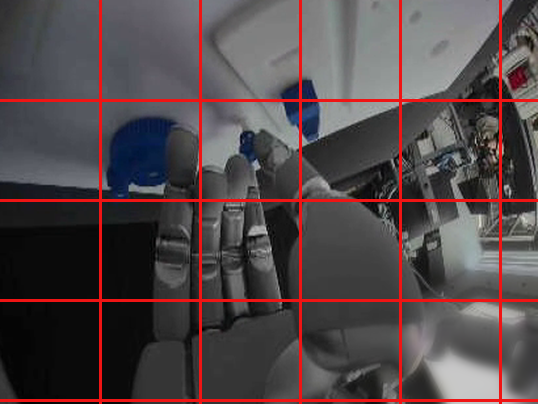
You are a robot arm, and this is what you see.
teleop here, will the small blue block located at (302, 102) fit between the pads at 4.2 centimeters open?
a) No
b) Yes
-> b
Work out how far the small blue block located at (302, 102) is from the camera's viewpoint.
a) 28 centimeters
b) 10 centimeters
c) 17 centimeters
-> b
